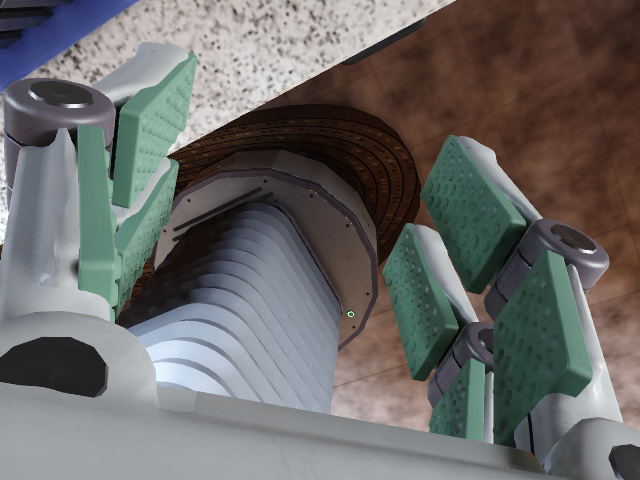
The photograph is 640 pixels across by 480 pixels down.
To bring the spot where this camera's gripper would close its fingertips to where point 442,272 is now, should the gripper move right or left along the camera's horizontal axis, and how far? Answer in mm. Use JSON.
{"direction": "right", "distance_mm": 37}

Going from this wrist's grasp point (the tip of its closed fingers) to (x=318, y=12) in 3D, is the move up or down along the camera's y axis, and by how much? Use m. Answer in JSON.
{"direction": "up", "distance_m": 0.152}

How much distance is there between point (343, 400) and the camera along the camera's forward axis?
69.03 inches

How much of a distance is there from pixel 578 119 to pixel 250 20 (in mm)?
1132

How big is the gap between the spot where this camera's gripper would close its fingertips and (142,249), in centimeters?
4.2

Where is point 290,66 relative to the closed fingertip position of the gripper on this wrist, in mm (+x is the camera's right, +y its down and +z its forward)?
(-18, -121, 236)

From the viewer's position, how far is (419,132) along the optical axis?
128.2cm

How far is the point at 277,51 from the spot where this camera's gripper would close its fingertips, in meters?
0.267

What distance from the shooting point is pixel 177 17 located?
0.357m

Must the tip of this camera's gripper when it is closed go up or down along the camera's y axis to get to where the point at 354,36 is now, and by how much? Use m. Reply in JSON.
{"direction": "up", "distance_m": 0.137}

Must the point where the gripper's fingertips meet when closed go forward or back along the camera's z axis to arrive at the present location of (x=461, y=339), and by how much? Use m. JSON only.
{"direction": "back", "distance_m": 0.017}

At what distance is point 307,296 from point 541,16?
0.847 metres

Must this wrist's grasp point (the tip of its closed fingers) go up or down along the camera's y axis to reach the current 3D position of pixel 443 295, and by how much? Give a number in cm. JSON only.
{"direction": "down", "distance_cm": 2.4}

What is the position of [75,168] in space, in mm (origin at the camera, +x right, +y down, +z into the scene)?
(-32, -9, 64)

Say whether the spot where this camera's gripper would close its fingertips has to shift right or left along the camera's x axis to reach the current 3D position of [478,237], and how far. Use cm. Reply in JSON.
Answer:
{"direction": "right", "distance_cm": 4.0}

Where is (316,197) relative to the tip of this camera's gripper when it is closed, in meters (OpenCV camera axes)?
(-0.003, -0.088, 0.985)

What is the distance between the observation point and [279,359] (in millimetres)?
826

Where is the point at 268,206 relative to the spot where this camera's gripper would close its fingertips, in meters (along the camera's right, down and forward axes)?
(-0.113, -0.066, 0.974)

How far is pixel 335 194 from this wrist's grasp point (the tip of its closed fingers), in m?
1.024

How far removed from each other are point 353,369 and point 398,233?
54.9 centimetres
